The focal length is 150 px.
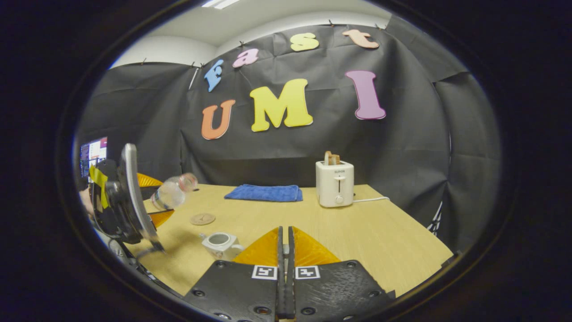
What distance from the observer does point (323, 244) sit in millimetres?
266

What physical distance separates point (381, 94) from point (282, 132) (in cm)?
56.3

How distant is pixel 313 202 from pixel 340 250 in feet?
0.992

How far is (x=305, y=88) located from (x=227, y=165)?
69.4 centimetres

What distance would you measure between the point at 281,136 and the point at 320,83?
1.268 feet

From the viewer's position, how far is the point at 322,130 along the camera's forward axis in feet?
2.105

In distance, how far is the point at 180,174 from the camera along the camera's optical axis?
98.9cm

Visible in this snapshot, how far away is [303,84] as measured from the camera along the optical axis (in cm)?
64.5

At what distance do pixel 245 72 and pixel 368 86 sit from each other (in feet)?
2.693

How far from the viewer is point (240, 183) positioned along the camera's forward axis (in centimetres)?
83.4

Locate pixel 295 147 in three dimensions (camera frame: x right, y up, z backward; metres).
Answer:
(0.036, 0.097, -0.706)

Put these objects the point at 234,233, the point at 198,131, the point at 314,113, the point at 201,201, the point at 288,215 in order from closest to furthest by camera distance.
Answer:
the point at 234,233
the point at 288,215
the point at 201,201
the point at 314,113
the point at 198,131

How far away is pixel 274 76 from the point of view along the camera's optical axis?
27.81 inches

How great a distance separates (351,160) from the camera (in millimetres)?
633

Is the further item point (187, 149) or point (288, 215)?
point (187, 149)

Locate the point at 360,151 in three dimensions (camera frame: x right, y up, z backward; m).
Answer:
(0.342, 0.072, -0.605)

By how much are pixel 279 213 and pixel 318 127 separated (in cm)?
46.8

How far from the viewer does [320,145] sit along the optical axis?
0.660m

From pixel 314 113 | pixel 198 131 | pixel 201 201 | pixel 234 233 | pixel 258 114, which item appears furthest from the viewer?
pixel 198 131

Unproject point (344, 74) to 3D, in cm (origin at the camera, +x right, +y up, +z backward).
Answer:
(29.1, 52.6, -54.9)

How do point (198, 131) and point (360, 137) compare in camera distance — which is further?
point (198, 131)

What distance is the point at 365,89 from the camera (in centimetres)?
50.7

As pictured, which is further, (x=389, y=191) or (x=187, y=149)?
(x=187, y=149)
